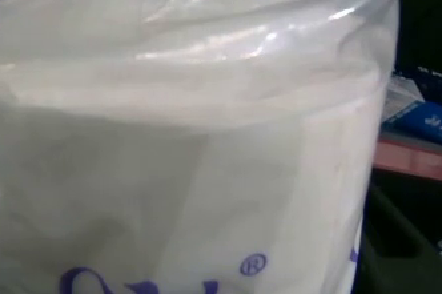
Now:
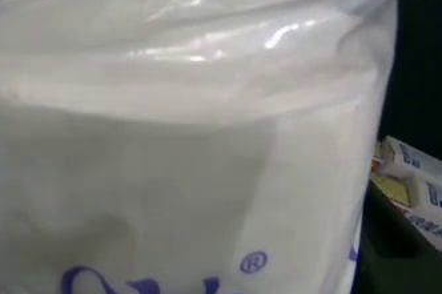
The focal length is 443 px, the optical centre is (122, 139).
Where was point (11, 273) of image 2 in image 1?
moved
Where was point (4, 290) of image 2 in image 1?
moved
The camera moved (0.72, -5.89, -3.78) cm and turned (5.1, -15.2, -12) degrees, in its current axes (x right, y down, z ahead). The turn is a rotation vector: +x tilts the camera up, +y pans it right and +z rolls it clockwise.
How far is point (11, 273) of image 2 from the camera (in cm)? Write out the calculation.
Match in image 1: it moved, so can't triangulate
Estimated depth: about 7.4 cm
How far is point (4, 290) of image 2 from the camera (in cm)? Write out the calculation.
Match in image 1: it moved, so can't triangulate
Estimated depth: about 7.6 cm
